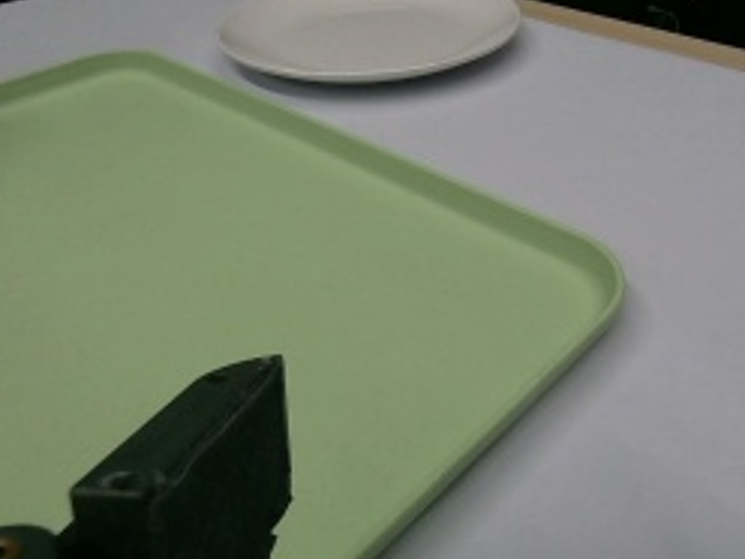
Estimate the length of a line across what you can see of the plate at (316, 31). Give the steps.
Physical span: about 19.4 cm
Edges: (220, 33), (515, 33)
Span in pixels = 515 - 220 = 295 px
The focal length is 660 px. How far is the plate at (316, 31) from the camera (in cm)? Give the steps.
Depth = focal length * physical span / span in pixels = 660 * 19.4 / 295 = 43.4 cm
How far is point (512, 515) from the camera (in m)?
0.193
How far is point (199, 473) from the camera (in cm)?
6.7
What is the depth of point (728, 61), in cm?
45.0
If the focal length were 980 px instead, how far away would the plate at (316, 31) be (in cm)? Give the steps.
Depth = focal length * physical span / span in pixels = 980 * 19.4 / 295 = 64.4 cm
